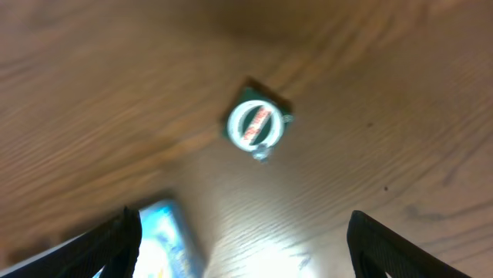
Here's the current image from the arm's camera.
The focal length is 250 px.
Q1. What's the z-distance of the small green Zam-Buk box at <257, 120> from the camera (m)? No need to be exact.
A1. About 0.28 meters.

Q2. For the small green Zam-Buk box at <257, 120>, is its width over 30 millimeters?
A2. Yes.

